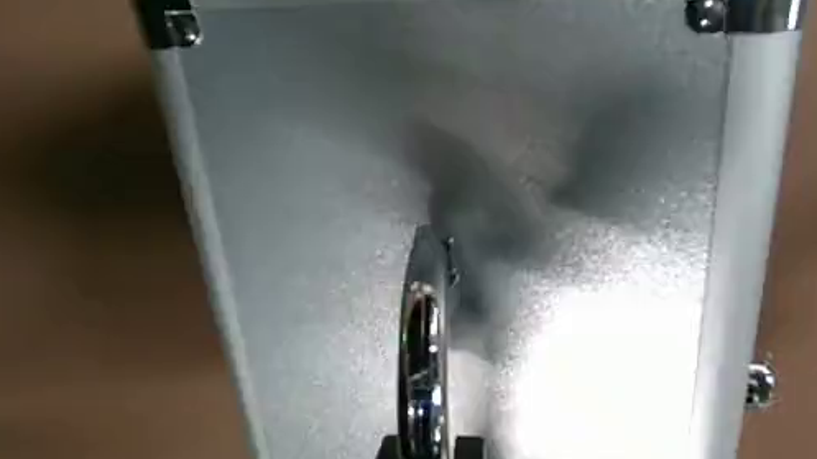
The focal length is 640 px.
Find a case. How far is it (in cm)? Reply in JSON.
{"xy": [559, 91], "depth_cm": 15.0}
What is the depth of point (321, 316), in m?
0.19
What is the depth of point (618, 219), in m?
0.16
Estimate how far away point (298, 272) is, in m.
0.18
